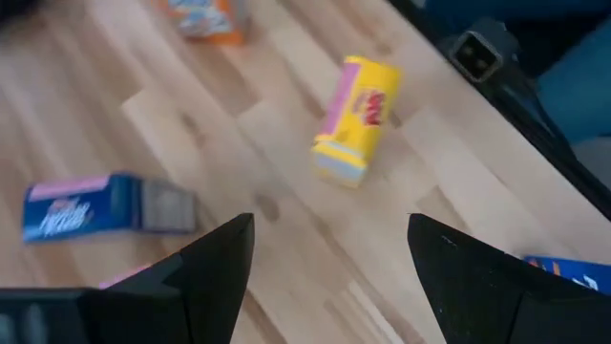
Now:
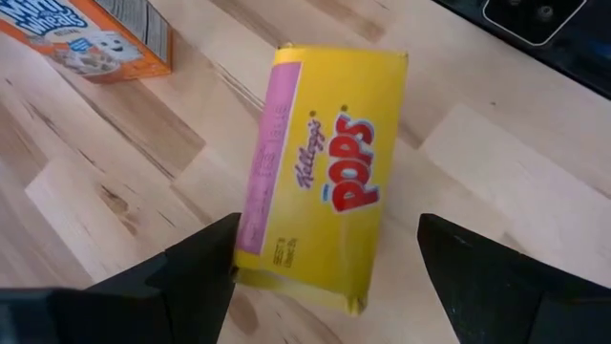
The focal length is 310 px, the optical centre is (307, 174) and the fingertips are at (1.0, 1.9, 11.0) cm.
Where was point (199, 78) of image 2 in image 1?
[262, 54]
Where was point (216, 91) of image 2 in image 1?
[273, 65]
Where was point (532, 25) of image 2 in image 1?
[475, 69]
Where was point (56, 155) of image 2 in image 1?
[148, 85]
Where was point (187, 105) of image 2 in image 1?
[252, 71]
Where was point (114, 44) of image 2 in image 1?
[218, 20]
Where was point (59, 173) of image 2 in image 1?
[149, 99]
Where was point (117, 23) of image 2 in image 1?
[230, 8]
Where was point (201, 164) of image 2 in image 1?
[257, 111]
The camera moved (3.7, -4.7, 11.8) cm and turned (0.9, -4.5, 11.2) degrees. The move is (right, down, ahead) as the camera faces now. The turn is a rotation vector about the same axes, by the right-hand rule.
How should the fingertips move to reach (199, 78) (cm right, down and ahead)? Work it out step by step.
In image 1: (262, 54)
Lens distortion: small
Corrected for the turn = (262, 54) rotated by (-0.9, 4.5, -11.2) degrees = (265, 69)
Disparity in x = 265 - 199 = 66 px
Pixels from centre = 265 - 307 = -42 px
Depth = (focal length * move right - pixels from centre * move ahead) / disparity = (310 * 3.7 - (-42) * 11.8) / 66 = (1147 - (-495.6)) / 66 = 1642.6 / 66 = 24.9 cm
Right of the camera = (x - centre x) * depth / focal length = (199 - 307) * 24.9 / 310 = -8.7 cm
Down from the camera = (y - centre y) * depth / focal length = (78 - 174) * 24.9 / 310 = -7.7 cm
Offset = (right, down, depth) - fingertips = (-8.7, -7.7, 24.9) - (1.0, 1.9, 11.0) = (-9.7, -9.6, 13.9) cm
Is that point where the fingertips would close? no
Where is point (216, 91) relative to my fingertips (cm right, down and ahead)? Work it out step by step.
In image 1: (273, 65)
Lens distortion: small
Corrected for the turn = (273, 65) rotated by (-0.9, 4.5, -11.2) degrees = (278, 77)
Disparity in x = 278 - 216 = 62 px
Pixels from centre = 278 - 307 = -29 px
Depth = (focal length * move right - pixels from centre * move ahead) / disparity = (310 * 3.7 - (-29) * 11.8) / 62 = (1147 - (-342.2)) / 62 = 1489.2 / 62 = 24.0 cm
Right of the camera = (x - centre x) * depth / focal length = (216 - 307) * 24.0 / 310 = -7.0 cm
Down from the camera = (y - centre y) * depth / focal length = (91 - 174) * 24.0 / 310 = -6.4 cm
Offset = (right, down, depth) - fingertips = (-7.0, -6.4, 24.0) - (1.0, 1.9, 11.0) = (-8.0, -8.3, 13.0) cm
Is that point where the fingertips would close? no
